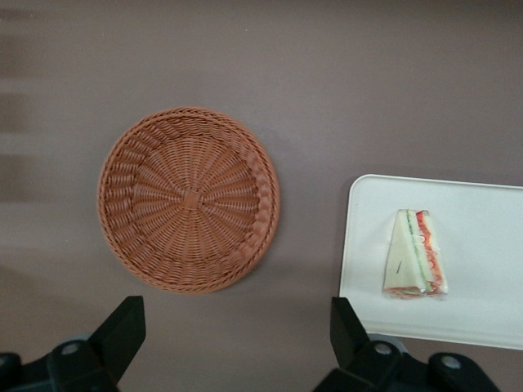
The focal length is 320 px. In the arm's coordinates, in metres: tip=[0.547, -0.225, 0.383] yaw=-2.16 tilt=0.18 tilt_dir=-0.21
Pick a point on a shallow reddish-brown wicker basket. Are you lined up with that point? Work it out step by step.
Shallow reddish-brown wicker basket: pixel (189, 191)
Where the gripper would land: (269, 235)
Error right in the image: about -0.134 m
Error up in the image: about 0.071 m
Image right, in the arm's axes = (cos(yaw), sin(yaw)) = (cos(-2.16), sin(-2.16)) = (-0.556, -0.831)
Image up, in the arm's axes = (-sin(yaw), cos(yaw)) = (0.831, -0.556)
Move = error right * image right + error up * image up = -0.134 * (-0.556, -0.831) + 0.071 * (0.831, -0.556) = (0.134, 0.072) m
Goal = tip + move = (0.547, -0.225) + (0.134, 0.072) = (0.681, -0.153) m
Length of the move = sqrt(0.134^2 + 0.072^2) = 0.152 m
Lined up (within 0.02 m)? 0.152 >= 0.02, so no
